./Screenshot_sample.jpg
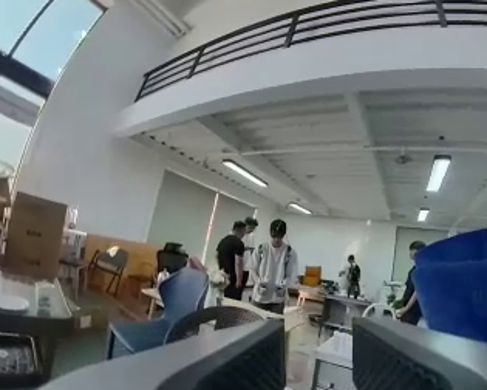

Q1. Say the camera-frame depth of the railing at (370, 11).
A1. 1.75 m

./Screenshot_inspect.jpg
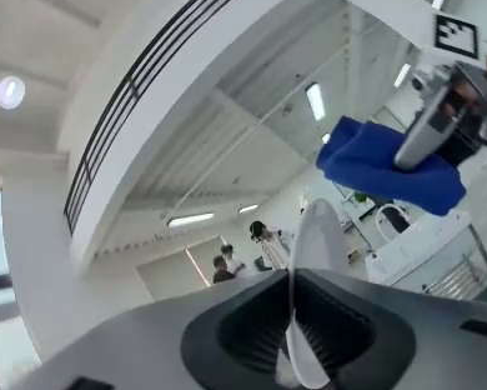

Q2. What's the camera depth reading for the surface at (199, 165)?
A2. 2.94 m

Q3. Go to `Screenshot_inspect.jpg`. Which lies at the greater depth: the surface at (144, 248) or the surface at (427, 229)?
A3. the surface at (144, 248)

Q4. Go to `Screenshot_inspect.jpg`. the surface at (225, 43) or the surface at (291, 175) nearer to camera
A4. the surface at (225, 43)

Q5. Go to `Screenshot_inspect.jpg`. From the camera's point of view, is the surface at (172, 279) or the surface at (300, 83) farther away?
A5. the surface at (172, 279)

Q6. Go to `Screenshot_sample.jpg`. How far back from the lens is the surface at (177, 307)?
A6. 1.46 m

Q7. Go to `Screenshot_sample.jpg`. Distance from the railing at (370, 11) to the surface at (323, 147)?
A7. 1.71 m

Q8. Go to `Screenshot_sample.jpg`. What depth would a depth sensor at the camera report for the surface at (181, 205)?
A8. 5.27 m

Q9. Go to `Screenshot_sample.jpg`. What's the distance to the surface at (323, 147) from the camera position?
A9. 2.95 m

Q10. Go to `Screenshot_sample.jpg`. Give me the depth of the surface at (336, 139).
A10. 2.87 m

